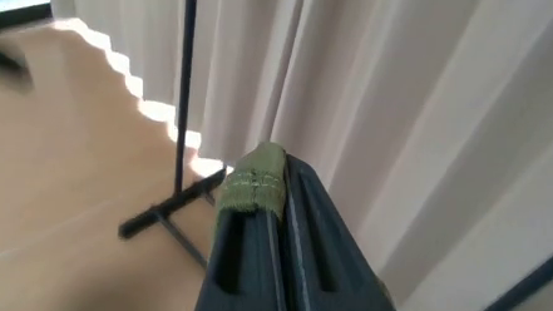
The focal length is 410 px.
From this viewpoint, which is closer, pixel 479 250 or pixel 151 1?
pixel 479 250

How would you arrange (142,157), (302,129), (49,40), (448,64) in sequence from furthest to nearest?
(49,40)
(142,157)
(302,129)
(448,64)

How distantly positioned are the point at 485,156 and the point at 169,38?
2.686ft

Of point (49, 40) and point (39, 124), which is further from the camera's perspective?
point (49, 40)

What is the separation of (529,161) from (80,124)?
1.225 m

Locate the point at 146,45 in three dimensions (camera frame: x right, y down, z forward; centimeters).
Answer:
(-37.8, -31.6, 118.6)

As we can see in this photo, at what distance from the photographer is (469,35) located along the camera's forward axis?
62.2cm

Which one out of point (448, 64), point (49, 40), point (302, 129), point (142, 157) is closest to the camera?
point (448, 64)

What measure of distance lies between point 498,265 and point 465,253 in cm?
5.9

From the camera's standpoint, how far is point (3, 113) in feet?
4.281

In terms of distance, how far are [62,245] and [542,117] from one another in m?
1.061

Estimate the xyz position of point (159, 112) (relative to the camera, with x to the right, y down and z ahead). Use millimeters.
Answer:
(-389, -143, 1358)

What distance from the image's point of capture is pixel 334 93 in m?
0.827

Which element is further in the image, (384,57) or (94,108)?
(94,108)

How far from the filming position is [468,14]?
23.88 inches

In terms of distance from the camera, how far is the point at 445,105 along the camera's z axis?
70.1 cm

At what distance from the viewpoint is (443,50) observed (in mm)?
651

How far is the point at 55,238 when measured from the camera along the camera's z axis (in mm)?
1029

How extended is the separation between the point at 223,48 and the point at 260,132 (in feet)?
0.731

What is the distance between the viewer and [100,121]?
4.392 ft

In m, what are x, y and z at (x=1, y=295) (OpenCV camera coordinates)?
(-0.657, 0.333, 0.909)

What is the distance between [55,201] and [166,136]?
0.393 metres

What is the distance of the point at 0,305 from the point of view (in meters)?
0.894
